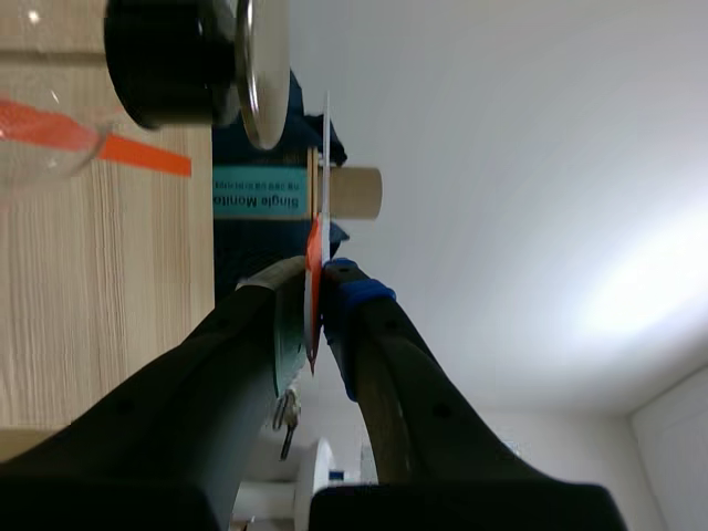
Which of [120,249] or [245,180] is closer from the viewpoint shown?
[120,249]

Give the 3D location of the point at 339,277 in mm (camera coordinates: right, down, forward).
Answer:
(-6, 4, 114)

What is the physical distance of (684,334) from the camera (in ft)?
5.852

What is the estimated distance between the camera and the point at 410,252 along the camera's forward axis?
4.885 ft

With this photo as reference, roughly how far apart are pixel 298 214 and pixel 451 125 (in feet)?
2.240

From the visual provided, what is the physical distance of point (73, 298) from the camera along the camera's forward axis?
0.282 m

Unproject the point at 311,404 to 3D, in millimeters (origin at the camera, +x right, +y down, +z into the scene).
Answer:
(-294, 844, 2580)

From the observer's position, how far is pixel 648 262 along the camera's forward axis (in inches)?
57.67

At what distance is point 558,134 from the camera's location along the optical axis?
1.122 m

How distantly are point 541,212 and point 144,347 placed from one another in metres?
1.225

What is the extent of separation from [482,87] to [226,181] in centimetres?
73.6

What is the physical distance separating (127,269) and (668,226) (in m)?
1.528

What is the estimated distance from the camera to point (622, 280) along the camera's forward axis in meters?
1.543

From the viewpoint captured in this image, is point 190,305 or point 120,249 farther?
point 190,305

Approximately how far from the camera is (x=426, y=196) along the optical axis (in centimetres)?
129.2

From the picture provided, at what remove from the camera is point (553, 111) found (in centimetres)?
107.6

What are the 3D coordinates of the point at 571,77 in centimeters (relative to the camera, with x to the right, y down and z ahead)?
(50.0, -43.9, 101.4)

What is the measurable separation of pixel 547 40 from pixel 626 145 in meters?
0.391

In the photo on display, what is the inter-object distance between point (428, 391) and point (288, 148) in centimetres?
53.5

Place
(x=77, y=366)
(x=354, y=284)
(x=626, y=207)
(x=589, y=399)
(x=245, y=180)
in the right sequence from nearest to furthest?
1. (x=354, y=284)
2. (x=77, y=366)
3. (x=245, y=180)
4. (x=626, y=207)
5. (x=589, y=399)

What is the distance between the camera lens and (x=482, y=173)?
1.220 m

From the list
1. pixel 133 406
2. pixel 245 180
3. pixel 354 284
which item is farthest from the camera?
pixel 245 180

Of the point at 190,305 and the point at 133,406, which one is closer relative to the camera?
the point at 133,406
